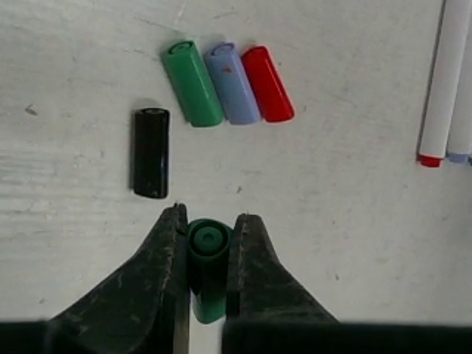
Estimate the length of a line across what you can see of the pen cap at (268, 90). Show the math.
Actual size ≈ 3.2 cm
Edge pixels: (250, 48), (282, 120)
Apparent size = √((282 - 250)² + (120 - 48)²) = 79 px
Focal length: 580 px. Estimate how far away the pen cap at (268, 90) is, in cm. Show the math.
Depth = focal length × actual size / apparent size = 580 × 3.2 / 79 = 23.5 cm
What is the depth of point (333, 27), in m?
0.250
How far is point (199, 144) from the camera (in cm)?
22.3
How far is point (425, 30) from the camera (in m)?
0.291
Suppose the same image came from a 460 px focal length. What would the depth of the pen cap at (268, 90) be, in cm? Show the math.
Depth = focal length × actual size / apparent size = 460 × 3.2 / 79 = 18.6 cm
